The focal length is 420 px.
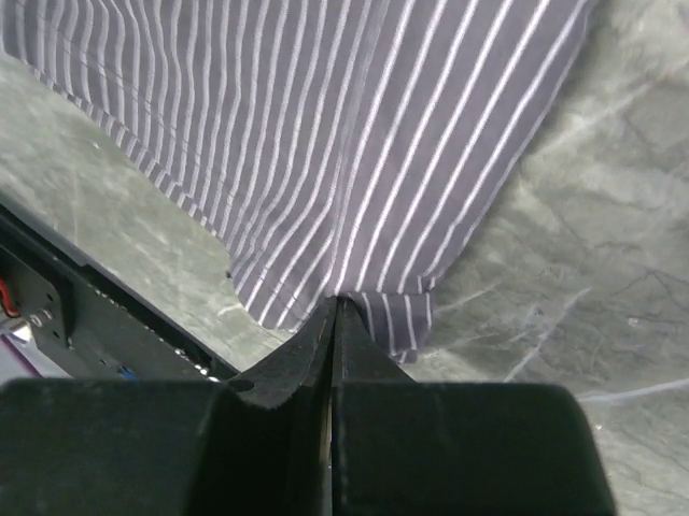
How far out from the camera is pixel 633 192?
10.5 cm

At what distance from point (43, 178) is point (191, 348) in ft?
0.41

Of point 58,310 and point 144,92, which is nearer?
point 144,92

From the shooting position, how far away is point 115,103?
171 millimetres

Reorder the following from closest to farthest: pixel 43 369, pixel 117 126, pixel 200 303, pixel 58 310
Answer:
1. pixel 117 126
2. pixel 200 303
3. pixel 58 310
4. pixel 43 369

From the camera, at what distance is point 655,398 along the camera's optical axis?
0.13 metres

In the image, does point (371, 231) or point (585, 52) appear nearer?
point (585, 52)

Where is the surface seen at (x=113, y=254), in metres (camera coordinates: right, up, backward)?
(-0.134, 0.001, -0.235)

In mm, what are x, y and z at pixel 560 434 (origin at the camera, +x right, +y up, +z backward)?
(15, -13, -31)

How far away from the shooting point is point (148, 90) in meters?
0.16

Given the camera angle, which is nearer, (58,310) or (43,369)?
(58,310)

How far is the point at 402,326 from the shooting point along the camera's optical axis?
5.57 inches

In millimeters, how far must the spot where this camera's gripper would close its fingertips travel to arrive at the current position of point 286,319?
22

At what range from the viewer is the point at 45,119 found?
0.675ft

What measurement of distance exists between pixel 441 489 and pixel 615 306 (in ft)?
0.37

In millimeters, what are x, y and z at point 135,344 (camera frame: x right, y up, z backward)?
(-139, -57, -269)

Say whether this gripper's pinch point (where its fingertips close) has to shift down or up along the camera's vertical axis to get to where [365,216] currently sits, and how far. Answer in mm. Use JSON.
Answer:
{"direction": "up", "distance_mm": 30}

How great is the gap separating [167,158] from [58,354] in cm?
25.1

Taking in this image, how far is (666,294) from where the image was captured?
112 millimetres

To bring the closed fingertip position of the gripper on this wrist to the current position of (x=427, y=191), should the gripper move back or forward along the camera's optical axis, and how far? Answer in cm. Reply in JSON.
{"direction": "back", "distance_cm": 2.9}

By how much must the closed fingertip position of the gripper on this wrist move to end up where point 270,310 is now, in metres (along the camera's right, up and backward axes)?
(-0.025, -0.002, -0.008)

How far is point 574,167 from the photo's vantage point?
0.11 m

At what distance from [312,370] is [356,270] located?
0.189 ft

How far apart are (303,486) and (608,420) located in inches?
4.61

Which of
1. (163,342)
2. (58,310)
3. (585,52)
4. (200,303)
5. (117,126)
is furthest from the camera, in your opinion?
(58,310)

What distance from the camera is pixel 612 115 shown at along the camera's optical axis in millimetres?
100

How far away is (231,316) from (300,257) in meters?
0.08
